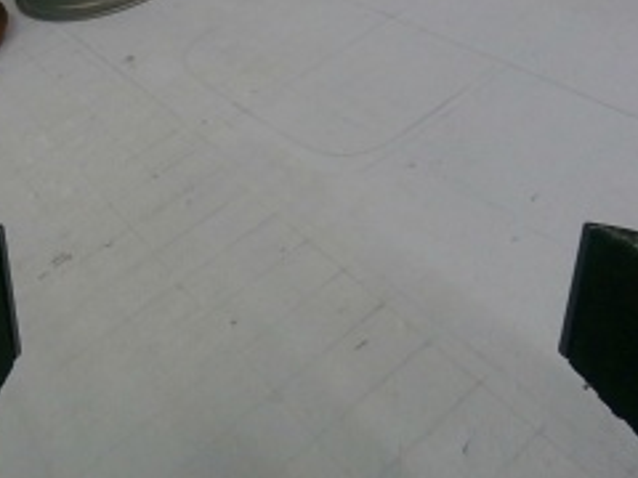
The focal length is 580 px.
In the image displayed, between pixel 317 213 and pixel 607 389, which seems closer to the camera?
pixel 607 389

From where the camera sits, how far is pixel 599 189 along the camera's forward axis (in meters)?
0.225

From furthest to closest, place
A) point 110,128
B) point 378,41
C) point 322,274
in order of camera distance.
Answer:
point 378,41
point 110,128
point 322,274

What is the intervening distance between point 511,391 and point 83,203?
0.184 m

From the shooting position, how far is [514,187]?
229 millimetres

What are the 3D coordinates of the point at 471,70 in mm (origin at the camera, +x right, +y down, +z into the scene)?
(69, -78, 277)

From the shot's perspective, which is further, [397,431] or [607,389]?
[397,431]

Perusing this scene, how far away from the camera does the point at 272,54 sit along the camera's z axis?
0.304m

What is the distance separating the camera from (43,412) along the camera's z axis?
18.4 centimetres

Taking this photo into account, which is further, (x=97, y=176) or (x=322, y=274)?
(x=97, y=176)

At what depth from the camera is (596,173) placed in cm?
23.0

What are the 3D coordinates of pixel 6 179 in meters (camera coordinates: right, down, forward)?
(-0.153, -0.029, 0.263)

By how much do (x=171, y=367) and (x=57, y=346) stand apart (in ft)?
0.152

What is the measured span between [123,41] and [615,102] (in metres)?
0.258

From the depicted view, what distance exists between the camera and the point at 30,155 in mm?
273

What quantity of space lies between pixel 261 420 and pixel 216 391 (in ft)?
0.059

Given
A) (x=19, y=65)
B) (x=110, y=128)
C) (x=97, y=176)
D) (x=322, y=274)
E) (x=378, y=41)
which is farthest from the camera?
(x=19, y=65)

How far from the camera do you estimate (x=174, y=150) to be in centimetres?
26.4

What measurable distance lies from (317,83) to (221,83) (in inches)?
1.97

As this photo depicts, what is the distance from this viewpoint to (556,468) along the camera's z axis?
166 millimetres

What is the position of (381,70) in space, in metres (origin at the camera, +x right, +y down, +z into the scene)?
(0.029, -0.082, 0.285)

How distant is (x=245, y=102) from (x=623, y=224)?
0.165 metres

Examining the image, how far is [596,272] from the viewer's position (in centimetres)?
9.0
